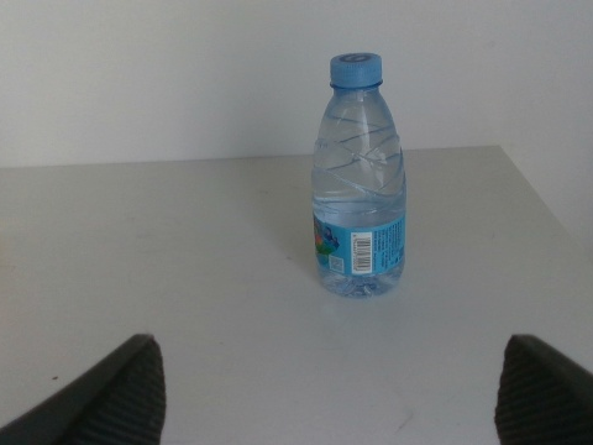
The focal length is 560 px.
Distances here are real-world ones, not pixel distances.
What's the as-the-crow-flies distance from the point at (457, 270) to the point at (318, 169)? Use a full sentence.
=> The distance separating the point at (457, 270) and the point at (318, 169) is roughly 14 centimeters.
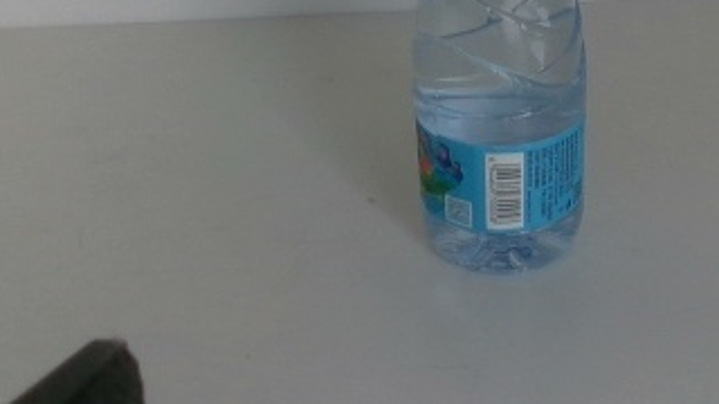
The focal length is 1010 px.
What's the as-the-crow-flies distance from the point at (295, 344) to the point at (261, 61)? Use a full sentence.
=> The distance separating the point at (295, 344) and the point at (261, 61) is roughly 25 centimeters.
